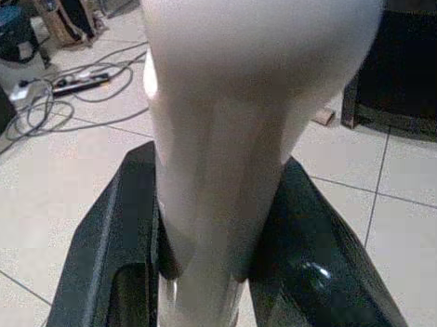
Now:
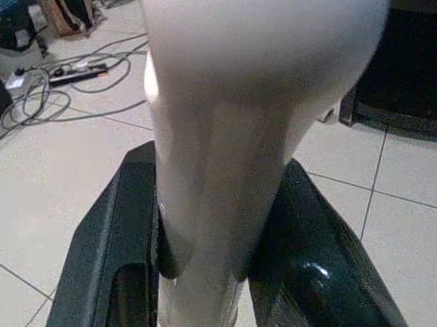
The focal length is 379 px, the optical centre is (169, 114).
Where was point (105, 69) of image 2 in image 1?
[108, 78]
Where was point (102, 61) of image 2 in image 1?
[105, 71]
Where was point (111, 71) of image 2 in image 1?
[113, 80]
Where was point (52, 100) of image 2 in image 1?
[56, 111]
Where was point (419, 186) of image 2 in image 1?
[423, 187]
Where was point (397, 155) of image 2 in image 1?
[400, 157]
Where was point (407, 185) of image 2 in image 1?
[411, 186]
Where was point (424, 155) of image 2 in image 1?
[427, 156]
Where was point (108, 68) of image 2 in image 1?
[110, 77]
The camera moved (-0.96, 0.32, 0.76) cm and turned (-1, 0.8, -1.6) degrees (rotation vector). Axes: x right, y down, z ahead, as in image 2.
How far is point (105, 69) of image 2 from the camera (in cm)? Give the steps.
Match in image 1: (108, 78)
Lens distortion: small
With the camera's turn undone = (108, 78) rotated by (1, -0.8, 1.6) degrees = (104, 69)
Parallax in x = 104 - 105 = -1 px, too small to triangulate
Estimated depth: about 142.9 cm
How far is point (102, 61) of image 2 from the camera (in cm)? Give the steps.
Match in image 1: (105, 71)
Lens distortion: small
With the camera's turn undone = (105, 71) rotated by (1, -0.8, 1.6) degrees = (101, 62)
Parallax in x = 101 - 102 = -1 px, too small to triangulate
Estimated depth: about 149.3 cm
